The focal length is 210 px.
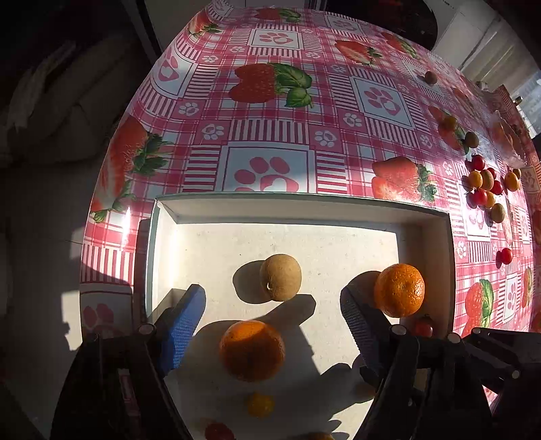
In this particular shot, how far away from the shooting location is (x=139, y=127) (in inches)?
5.27

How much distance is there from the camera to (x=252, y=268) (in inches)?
5.49

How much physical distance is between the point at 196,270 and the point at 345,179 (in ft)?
0.439

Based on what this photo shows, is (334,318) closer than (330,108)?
Yes

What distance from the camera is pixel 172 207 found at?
0.126 meters

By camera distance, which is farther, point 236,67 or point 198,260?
point 236,67

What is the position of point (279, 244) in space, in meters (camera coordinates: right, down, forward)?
(0.005, 0.010, 0.144)

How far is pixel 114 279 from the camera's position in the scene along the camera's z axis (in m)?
0.116

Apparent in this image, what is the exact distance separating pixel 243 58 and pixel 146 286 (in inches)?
10.28

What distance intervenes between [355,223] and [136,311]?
18.0 cm

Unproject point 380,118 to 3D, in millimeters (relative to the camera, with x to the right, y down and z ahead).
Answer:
(116, -120, 178)

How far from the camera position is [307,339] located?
0.427ft

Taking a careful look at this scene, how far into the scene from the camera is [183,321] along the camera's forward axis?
0.269 ft

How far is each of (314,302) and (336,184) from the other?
0.092 meters

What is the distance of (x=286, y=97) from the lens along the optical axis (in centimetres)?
17.5

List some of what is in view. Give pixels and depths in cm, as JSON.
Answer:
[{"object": "tan round fruit", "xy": [281, 278], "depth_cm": 11.6}, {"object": "white tray", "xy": [436, 237], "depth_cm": 13.4}]

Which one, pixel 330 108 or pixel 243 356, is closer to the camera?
pixel 243 356

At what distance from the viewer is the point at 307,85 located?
0.594ft
